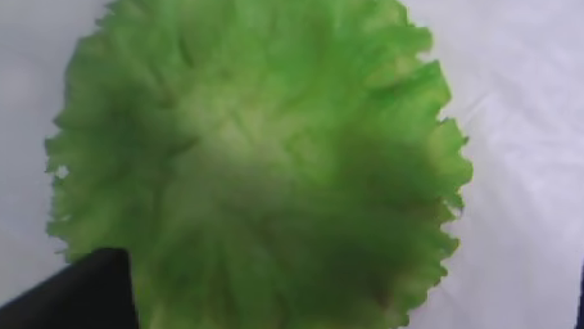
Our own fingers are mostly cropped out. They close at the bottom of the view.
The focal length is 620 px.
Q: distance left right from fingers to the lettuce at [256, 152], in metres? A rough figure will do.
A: left 0.03 metres
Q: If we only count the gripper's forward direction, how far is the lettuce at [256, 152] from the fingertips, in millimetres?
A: 59 millimetres
